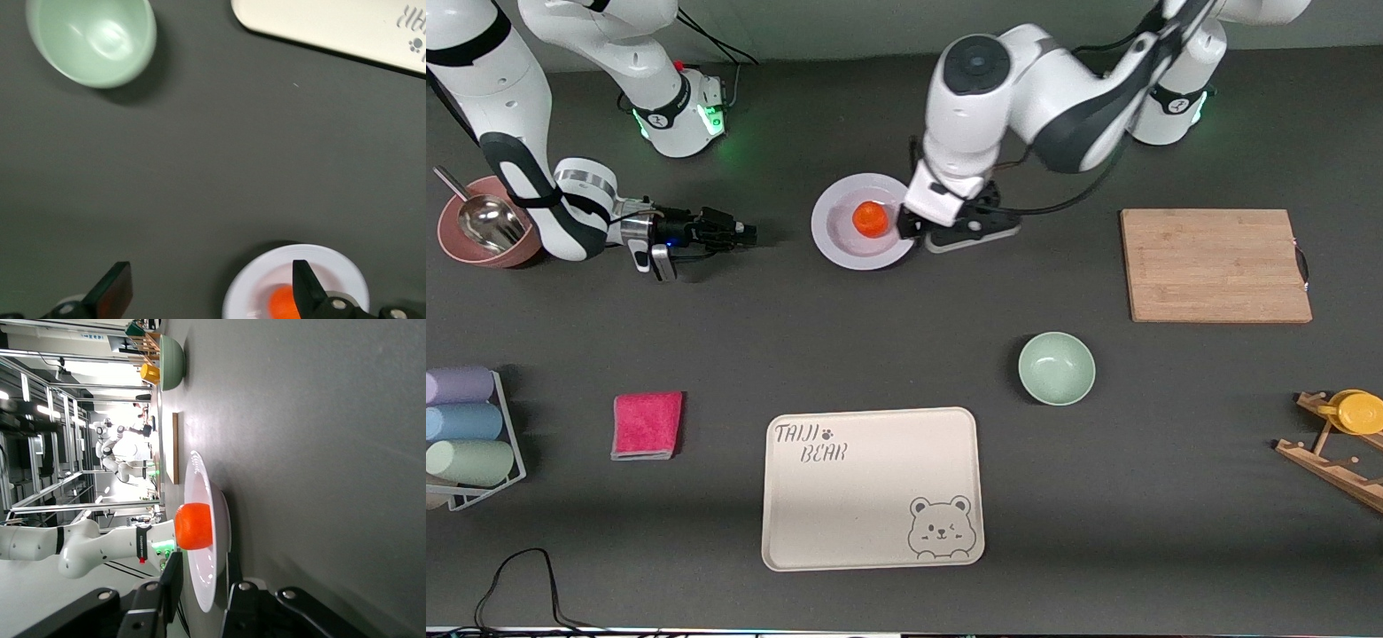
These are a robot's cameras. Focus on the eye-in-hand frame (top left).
Relative to my fingertips, how far to the side is the plate seen at x=249, y=299?
(a) left 3.8 cm (b) right 3.8 cm
(b)
What is the up/down distance the TCP must travel in the tool frame to align with the plate seen at x=249, y=299?
(a) down 14.8 cm (b) up 14.8 cm
(a)
Range to the plate seen at x=249, y=299?
(a) 41.6 cm (b) 66.1 cm
(a)
